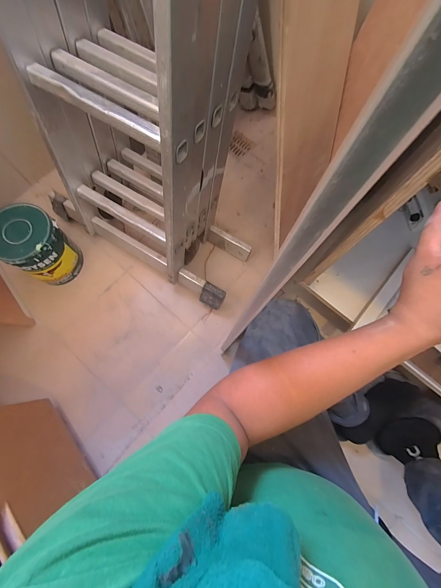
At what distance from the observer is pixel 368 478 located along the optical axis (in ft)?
2.43

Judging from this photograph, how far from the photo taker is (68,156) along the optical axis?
648 millimetres

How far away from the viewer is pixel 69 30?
0.52 meters

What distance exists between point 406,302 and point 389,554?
26.2 cm

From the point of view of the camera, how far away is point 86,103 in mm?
459

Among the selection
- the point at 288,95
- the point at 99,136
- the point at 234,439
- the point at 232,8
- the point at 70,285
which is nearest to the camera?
the point at 234,439

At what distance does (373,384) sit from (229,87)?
82.0cm

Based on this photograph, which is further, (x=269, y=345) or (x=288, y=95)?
(x=288, y=95)

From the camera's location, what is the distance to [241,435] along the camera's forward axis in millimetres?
304

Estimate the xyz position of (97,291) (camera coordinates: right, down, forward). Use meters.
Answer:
(-0.411, -0.004, 0.856)

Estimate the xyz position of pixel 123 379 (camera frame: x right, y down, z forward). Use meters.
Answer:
(-0.301, 0.267, 0.783)

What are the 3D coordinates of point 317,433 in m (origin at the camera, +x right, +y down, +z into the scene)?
(0.161, 0.237, 0.435)

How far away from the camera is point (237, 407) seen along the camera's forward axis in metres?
0.31

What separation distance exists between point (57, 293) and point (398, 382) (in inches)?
42.45

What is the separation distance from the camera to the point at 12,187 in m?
1.19

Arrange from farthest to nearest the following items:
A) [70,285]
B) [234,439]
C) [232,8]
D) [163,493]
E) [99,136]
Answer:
[70,285], [99,136], [232,8], [234,439], [163,493]

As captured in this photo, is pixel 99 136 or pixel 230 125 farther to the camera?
pixel 99 136

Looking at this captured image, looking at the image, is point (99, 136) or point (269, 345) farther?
point (99, 136)

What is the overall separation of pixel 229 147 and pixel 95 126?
1.158ft

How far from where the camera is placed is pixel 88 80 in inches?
19.80

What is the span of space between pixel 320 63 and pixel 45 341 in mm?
1005

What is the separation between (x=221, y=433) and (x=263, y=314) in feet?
0.92

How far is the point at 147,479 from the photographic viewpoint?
0.21 m
